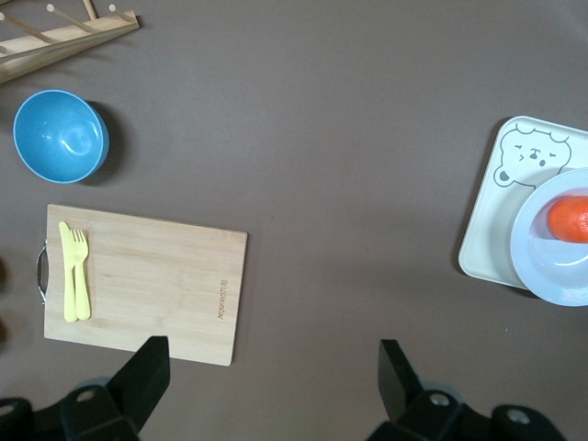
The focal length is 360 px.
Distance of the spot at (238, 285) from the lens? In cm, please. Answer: About 59 cm from the camera.
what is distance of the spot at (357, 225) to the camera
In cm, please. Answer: The spot at (357, 225) sits about 59 cm away.
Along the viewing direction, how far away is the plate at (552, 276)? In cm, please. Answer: The plate at (552, 276) sits about 59 cm away.
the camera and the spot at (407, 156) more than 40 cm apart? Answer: yes
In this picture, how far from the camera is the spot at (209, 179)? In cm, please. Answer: Roughly 58 cm.
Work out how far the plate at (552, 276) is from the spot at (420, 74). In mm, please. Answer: Around 397 mm, point to point.
